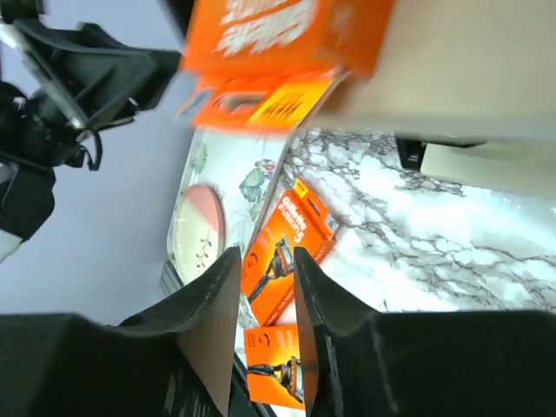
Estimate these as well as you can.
In this image, is the orange pack at 301,221 less than 30 inches from the tips of the fingers?
Answer: yep
